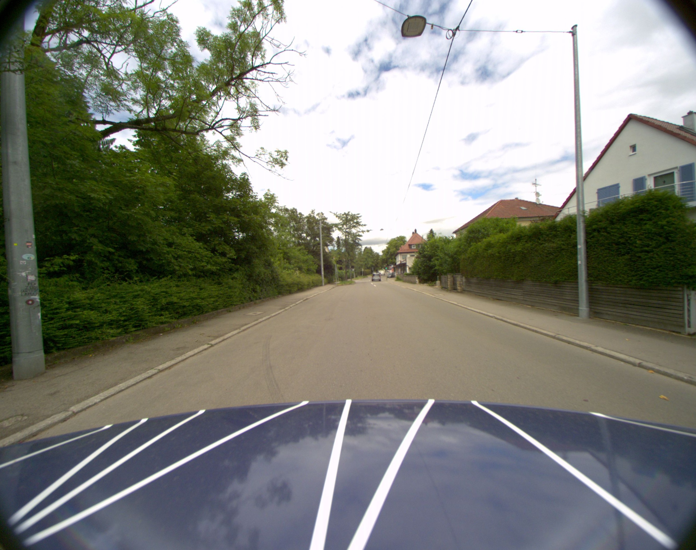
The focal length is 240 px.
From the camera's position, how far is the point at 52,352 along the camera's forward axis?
467cm

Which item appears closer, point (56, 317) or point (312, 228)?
point (56, 317)

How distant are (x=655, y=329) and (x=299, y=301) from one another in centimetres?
1347

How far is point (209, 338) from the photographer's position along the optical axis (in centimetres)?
674

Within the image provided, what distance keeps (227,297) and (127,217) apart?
512 centimetres

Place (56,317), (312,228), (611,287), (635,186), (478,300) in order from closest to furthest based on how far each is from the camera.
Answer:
(56,317), (611,287), (478,300), (635,186), (312,228)

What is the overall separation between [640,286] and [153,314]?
1207cm

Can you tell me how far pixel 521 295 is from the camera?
9.87m

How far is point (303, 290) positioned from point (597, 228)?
20273 mm

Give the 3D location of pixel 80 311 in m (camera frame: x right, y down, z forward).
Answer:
(-5.50, 0.68, 5.00)

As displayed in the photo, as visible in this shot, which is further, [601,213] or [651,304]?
[601,213]

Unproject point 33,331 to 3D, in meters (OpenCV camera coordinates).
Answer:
(-5.11, 0.87, 3.95)

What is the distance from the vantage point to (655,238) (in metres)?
5.30

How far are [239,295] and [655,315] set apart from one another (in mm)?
13437

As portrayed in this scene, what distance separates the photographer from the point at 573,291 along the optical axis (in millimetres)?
7445

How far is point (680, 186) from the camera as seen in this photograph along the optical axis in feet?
42.0

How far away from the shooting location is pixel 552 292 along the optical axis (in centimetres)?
868

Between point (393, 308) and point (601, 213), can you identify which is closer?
point (601, 213)

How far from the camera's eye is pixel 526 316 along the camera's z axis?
321 inches

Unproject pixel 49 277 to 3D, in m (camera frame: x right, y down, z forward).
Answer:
(-5.65, -0.01, 4.60)

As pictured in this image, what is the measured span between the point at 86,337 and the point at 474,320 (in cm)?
1025

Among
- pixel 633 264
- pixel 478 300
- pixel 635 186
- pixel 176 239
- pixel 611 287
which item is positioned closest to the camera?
pixel 633 264

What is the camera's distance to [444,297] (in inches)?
571
